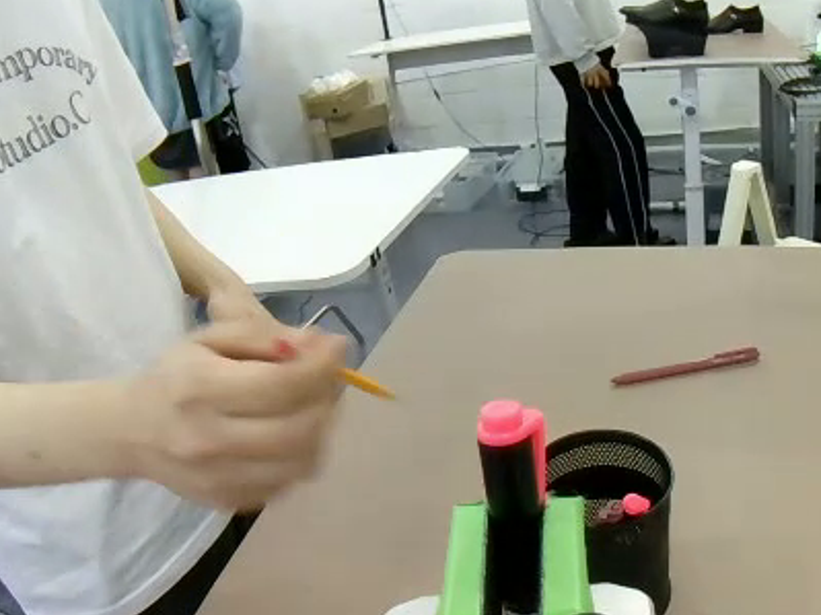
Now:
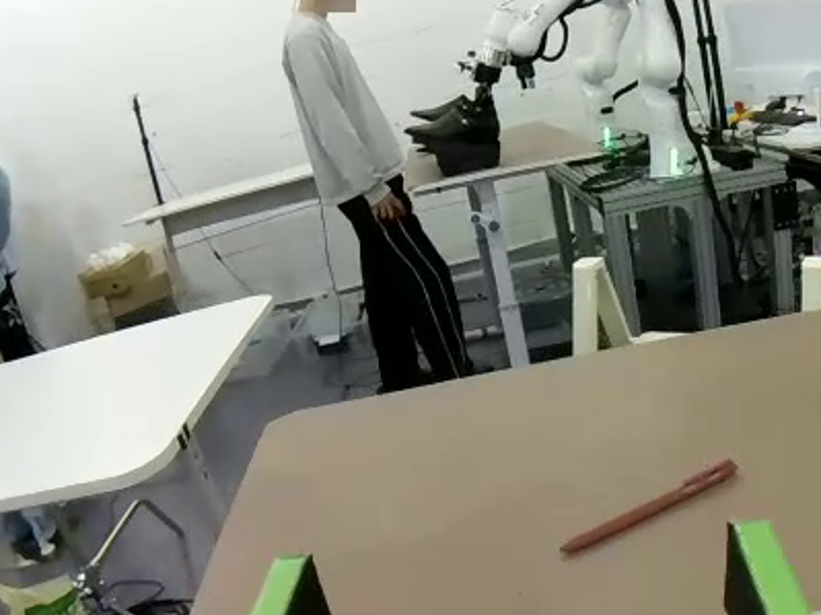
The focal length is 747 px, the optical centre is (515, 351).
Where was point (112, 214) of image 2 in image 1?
[338, 44]
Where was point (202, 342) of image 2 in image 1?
[400, 181]
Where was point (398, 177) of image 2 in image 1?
[609, 50]
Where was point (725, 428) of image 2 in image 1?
[769, 326]
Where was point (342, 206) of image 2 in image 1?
[553, 68]
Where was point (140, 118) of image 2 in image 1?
out of view
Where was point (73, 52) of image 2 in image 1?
out of view
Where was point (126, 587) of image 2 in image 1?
hidden
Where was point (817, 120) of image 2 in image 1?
out of view
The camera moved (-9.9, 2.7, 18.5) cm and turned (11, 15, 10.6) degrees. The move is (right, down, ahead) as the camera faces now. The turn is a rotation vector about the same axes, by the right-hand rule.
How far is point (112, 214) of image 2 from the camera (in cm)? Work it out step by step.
In image 1: (338, 44)
Lens distortion: too large to triangulate
Depth by eye ~ 377.5 cm
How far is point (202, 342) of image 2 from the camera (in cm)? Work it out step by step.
In image 1: (400, 181)
Lens distortion: too large to triangulate
Depth by eye ~ 103.5 cm
